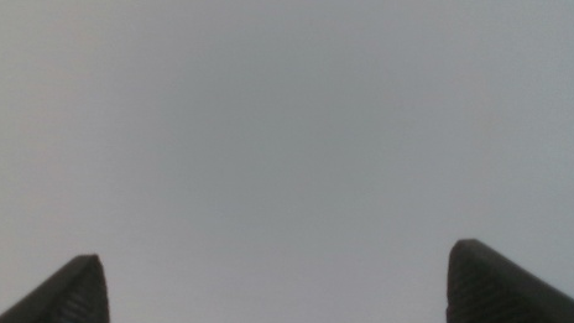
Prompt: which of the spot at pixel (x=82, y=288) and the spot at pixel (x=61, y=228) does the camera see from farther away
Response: the spot at pixel (x=61, y=228)

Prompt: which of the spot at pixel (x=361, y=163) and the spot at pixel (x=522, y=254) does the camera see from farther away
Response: the spot at pixel (x=522, y=254)

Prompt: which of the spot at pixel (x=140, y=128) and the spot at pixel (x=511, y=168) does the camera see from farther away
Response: the spot at pixel (x=511, y=168)

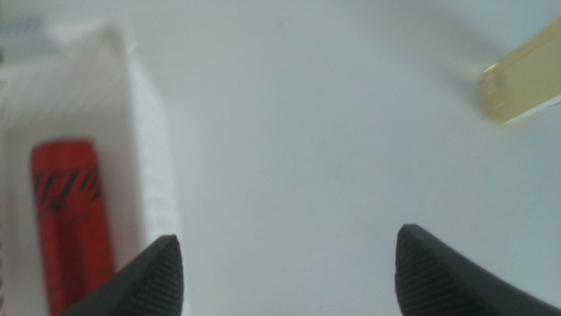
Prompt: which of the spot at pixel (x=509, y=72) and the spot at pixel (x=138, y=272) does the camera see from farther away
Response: the spot at pixel (x=509, y=72)

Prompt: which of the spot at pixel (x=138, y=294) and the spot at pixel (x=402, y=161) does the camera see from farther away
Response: the spot at pixel (x=402, y=161)

